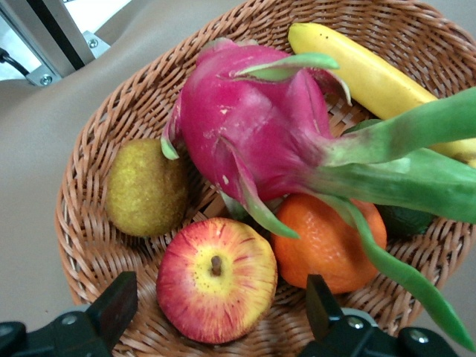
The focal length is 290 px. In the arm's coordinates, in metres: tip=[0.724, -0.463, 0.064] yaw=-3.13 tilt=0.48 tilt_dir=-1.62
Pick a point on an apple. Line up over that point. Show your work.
Apple: pixel (217, 277)
Where the gripper would land: (222, 290)
Offset right in the picture: about -0.002 m
Offset up in the picture: about 0.007 m
Picture right, in the arm's axes = (cos(yaw), sin(yaw)) = (cos(-3.13), sin(-3.13)) = (-1.000, -0.012)
Picture up, in the arm's axes = (-sin(yaw), cos(yaw)) = (0.012, -1.000)
Move = offset right * picture right + offset up * picture up = -0.002 * (-1.000, -0.012) + 0.007 * (0.012, -1.000) = (0.002, -0.007) m
New position = tip + move = (0.724, -0.463) + (0.002, -0.007) = (0.726, -0.470) m
Distance to move = sqrt(0.002^2 + (-0.007)^2) = 0.007 m
Already lined up (within 0.02 m)? 0.007 < 0.02, so yes
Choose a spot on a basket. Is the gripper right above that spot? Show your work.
Basket: pixel (405, 31)
Where the gripper would land: (222, 290)
Offset right in the picture: about 0.158 m
Offset up in the picture: about 0.206 m
Picture right, in the arm's axes = (cos(yaw), sin(yaw)) = (cos(-3.13), sin(-3.13)) = (-1.000, -0.012)
Picture up, in the arm's axes = (-sin(yaw), cos(yaw)) = (0.012, -1.000)
Move = offset right * picture right + offset up * picture up = 0.158 * (-1.000, -0.012) + 0.206 * (0.012, -1.000) = (-0.156, -0.208) m
New position = tip + move = (0.724, -0.463) + (-0.156, -0.208) = (0.568, -0.671) m
Distance to move = sqrt((-0.156)^2 + (-0.208)^2) = 0.260 m
Lined up (within 0.02 m)? 0.260 >= 0.02, so no
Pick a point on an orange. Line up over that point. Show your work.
Orange: pixel (328, 251)
Where the gripper would land: (222, 290)
Offset right in the picture: about 0.060 m
Offset up in the picture: about 0.019 m
Picture right, in the arm's axes = (cos(yaw), sin(yaw)) = (cos(-3.13), sin(-3.13)) = (-1.000, -0.012)
Picture up, in the arm's axes = (-sin(yaw), cos(yaw)) = (0.012, -1.000)
Move = offset right * picture right + offset up * picture up = 0.060 * (-1.000, -0.012) + 0.019 * (0.012, -1.000) = (-0.060, -0.020) m
New position = tip + move = (0.724, -0.463) + (-0.060, -0.020) = (0.664, -0.483) m
Distance to move = sqrt((-0.060)^2 + (-0.020)^2) = 0.063 m
Already lined up (within 0.02 m)? 0.063 >= 0.02, so no
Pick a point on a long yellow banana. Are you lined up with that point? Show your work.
Long yellow banana: pixel (382, 88)
Where the gripper would land: (222, 290)
Offset right in the picture: about 0.130 m
Offset up in the picture: about 0.152 m
Picture right, in the arm's axes = (cos(yaw), sin(yaw)) = (cos(-3.13), sin(-3.13)) = (-1.000, -0.012)
Picture up, in the arm's axes = (-sin(yaw), cos(yaw)) = (0.012, -1.000)
Move = offset right * picture right + offset up * picture up = 0.130 * (-1.000, -0.012) + 0.152 * (0.012, -1.000) = (-0.128, -0.154) m
New position = tip + move = (0.724, -0.463) + (-0.128, -0.154) = (0.596, -0.617) m
Distance to move = sqrt((-0.128)^2 + (-0.154)^2) = 0.200 m
Lined up (within 0.02 m)? 0.200 >= 0.02, so no
